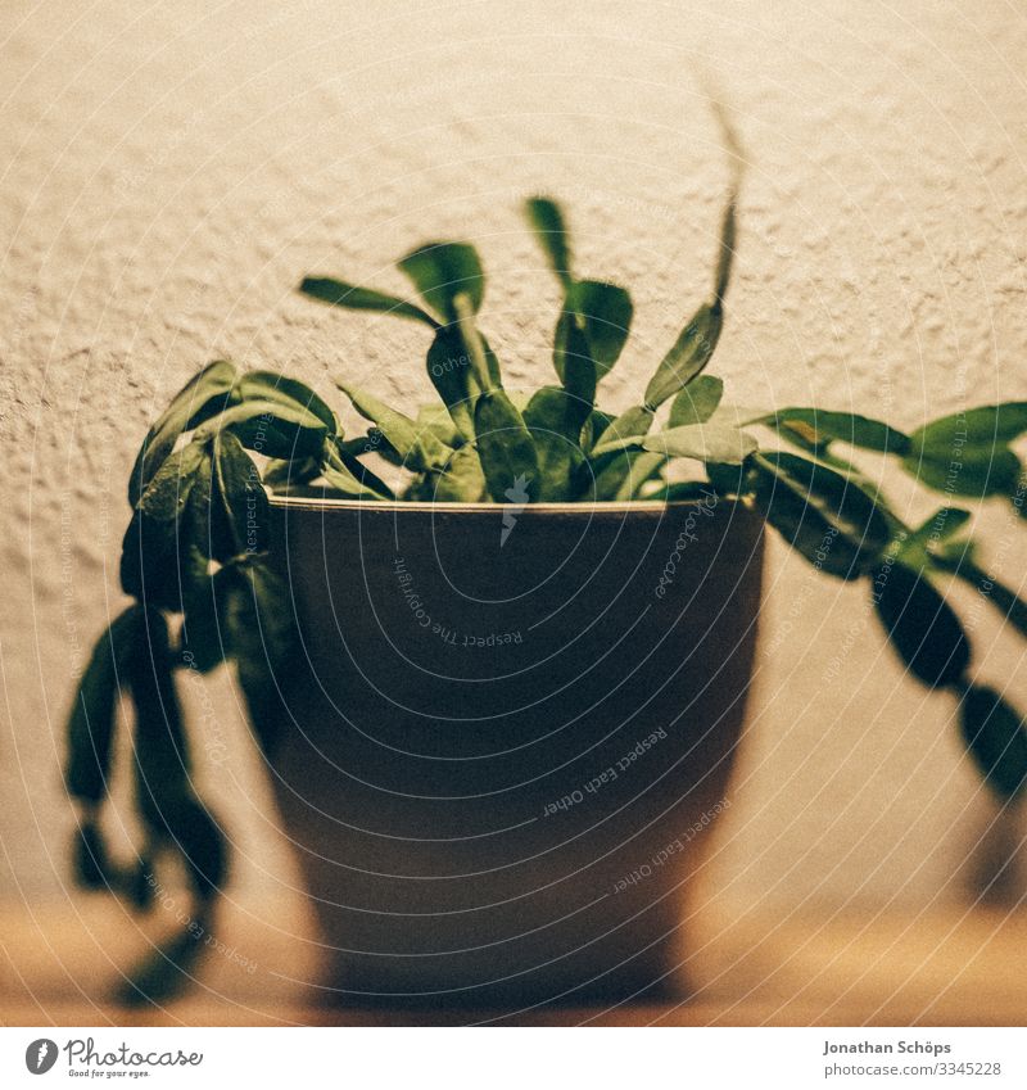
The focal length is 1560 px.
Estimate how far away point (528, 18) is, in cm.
47.0
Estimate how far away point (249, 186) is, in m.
0.48
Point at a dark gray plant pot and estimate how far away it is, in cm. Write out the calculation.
Location: (512, 738)
Opposite edges: (420, 1000), (589, 507)
Size in pixels = √((589 - 420)² + (1000 - 507)²) = 521 px
Actual size ≈ 13.4 cm
Depth = focal length × actual size / size in pixels = 1560 × 13.4 / 521 = 40.1 cm
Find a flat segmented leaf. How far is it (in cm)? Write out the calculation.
Location: (838, 429)
Opposite edges: (764, 417), (909, 442)
Size in pixels = √((909 - 764)² + (442 - 417)²) = 147 px
Actual size ≈ 3.9 cm
Depth = focal length × actual size / size in pixels = 1560 × 3.9 / 147 = 41.4 cm
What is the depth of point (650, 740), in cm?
39.9
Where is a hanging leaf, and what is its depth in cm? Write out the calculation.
Location: (182, 420)
Opposite edges: (129, 502), (230, 363)
Size in pixels = √((230 - 129)² + (502 - 363)²) = 172 px
Actual size ≈ 4.5 cm
Depth = focal length × actual size / size in pixels = 1560 × 4.5 / 172 = 40.8 cm
